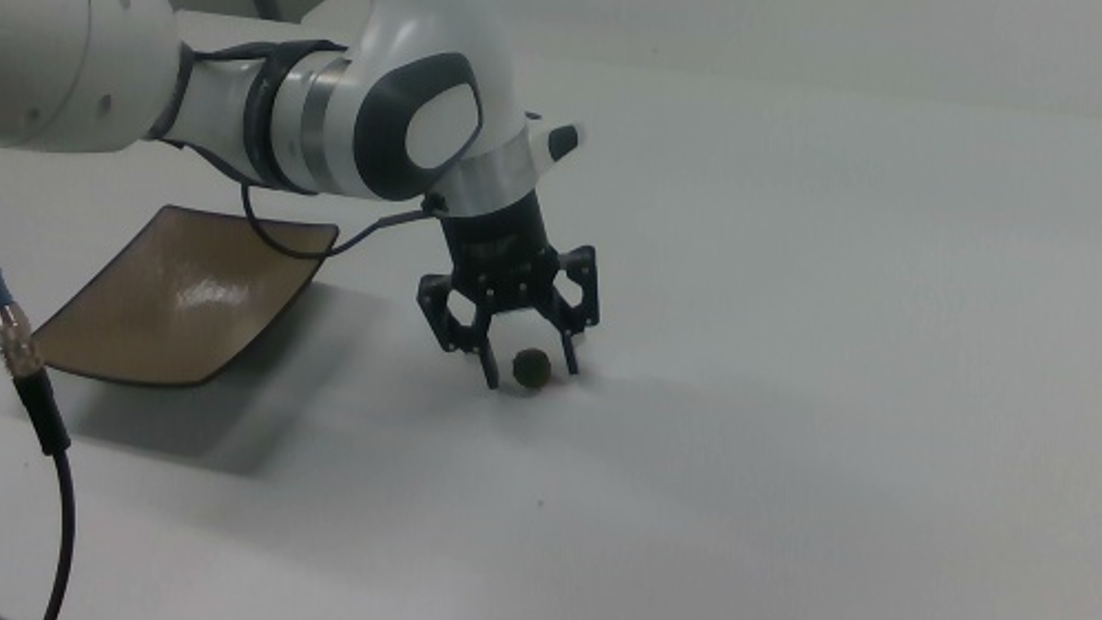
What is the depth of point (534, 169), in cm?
98.3
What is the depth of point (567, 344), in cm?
105.1
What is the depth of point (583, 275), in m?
1.02
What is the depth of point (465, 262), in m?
0.99
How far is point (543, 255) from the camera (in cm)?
101.5
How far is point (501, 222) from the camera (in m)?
0.97
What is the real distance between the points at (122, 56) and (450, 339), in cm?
45.0
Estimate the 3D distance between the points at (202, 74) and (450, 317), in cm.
30.3
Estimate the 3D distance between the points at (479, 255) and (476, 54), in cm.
16.0
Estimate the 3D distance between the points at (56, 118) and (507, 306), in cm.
45.2
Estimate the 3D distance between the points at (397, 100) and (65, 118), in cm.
23.3
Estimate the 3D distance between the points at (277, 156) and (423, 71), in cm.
11.1
